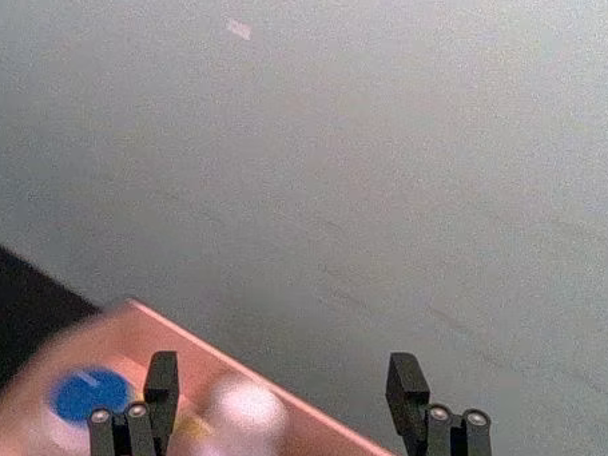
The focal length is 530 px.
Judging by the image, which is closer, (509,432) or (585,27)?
(585,27)

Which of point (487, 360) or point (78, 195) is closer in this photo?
point (487, 360)

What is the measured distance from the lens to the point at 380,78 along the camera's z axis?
415 mm

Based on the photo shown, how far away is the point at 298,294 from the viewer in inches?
19.73

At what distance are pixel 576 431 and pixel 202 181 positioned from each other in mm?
378

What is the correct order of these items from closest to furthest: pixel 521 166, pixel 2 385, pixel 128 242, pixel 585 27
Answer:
pixel 585 27, pixel 521 166, pixel 2 385, pixel 128 242

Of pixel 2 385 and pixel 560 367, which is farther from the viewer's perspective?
pixel 2 385

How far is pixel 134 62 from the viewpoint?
1.716 feet

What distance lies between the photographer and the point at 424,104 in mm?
405

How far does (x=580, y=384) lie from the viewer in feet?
1.340

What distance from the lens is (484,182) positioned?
1.316 feet

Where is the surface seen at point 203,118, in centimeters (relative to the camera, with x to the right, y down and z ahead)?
(-9.8, -10.7, 50.1)

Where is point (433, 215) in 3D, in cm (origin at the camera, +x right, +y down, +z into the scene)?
(10.1, -1.0, 42.5)

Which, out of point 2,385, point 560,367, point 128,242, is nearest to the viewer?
point 560,367

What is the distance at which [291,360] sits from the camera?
52.4 cm

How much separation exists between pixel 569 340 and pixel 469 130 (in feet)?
0.558

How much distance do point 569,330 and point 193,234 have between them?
1.133 feet

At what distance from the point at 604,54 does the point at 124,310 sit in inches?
15.27

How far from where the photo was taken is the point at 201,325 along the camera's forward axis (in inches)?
22.34

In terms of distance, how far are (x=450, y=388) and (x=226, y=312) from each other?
0.227 m

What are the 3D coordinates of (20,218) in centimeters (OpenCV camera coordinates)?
(-37.8, -1.2, 67.2)

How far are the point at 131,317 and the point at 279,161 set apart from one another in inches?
7.36

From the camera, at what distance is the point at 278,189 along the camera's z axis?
1.583 feet
